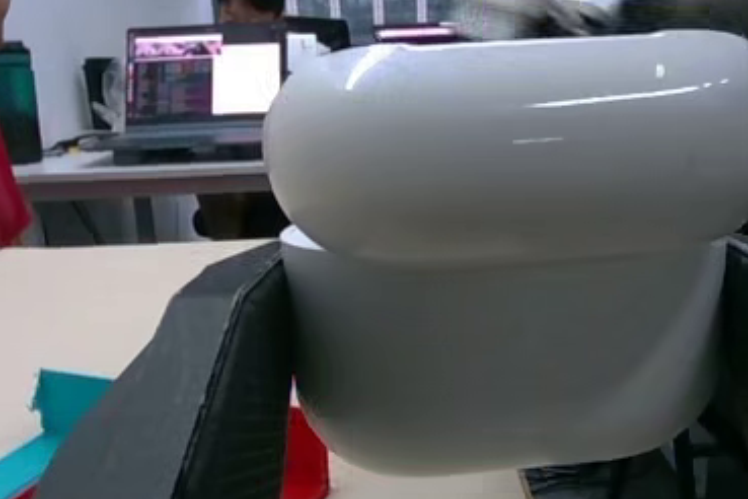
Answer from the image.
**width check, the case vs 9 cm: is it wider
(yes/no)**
no

